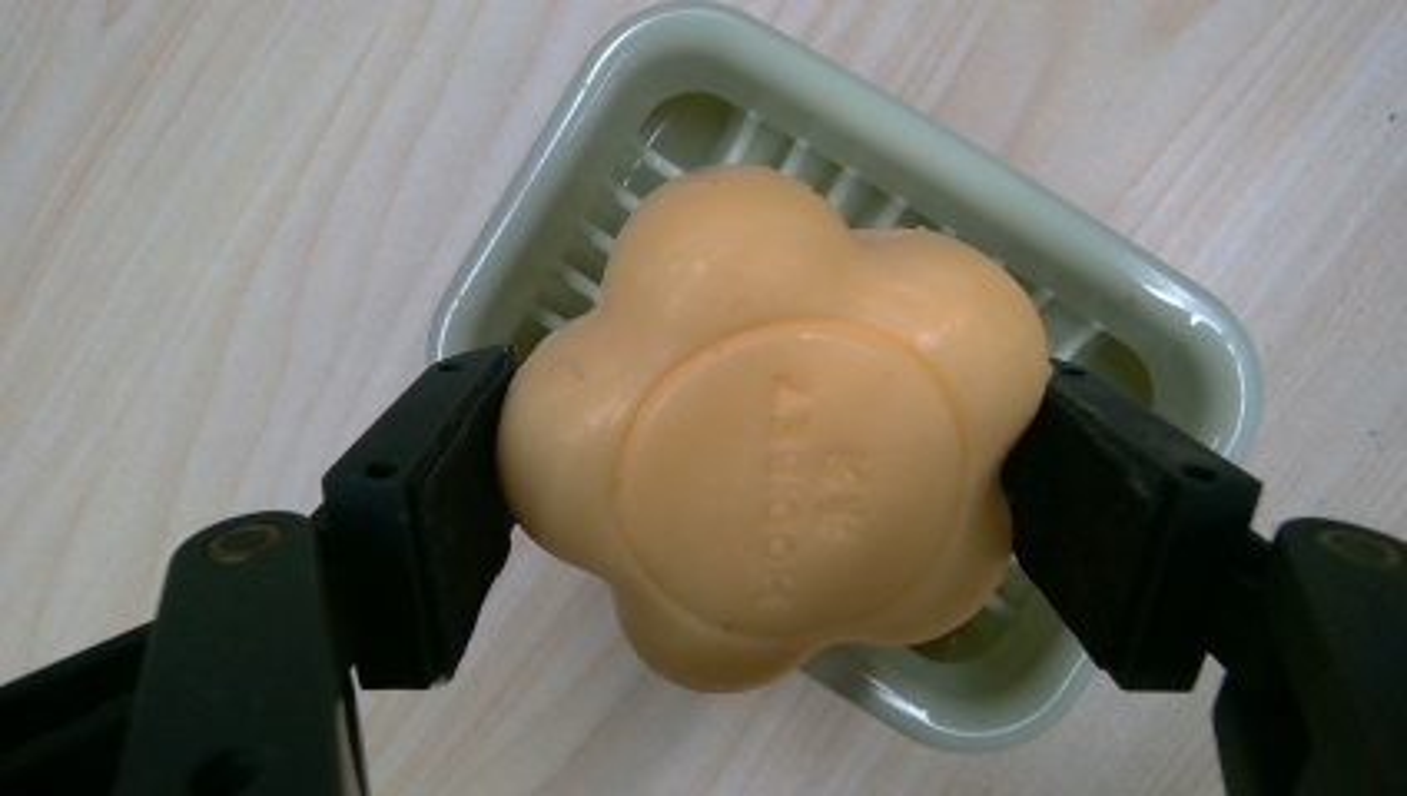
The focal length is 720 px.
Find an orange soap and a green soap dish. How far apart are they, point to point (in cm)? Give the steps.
Orange soap: at (771, 416), depth ≈ 7.5 cm
Green soap dish: at (1146, 306), depth ≈ 11.2 cm
Difference in the image plane ≈ 6.4 cm
Depth difference = 11.2 − 7.5 = 3.7 cm
Straight-line distance = √(difference in the image plane² + depth difference²) = √(6.4² + 3.7²) = 7.4 cm
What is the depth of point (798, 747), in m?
0.149
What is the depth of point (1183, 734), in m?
0.142
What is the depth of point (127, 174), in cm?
15.8
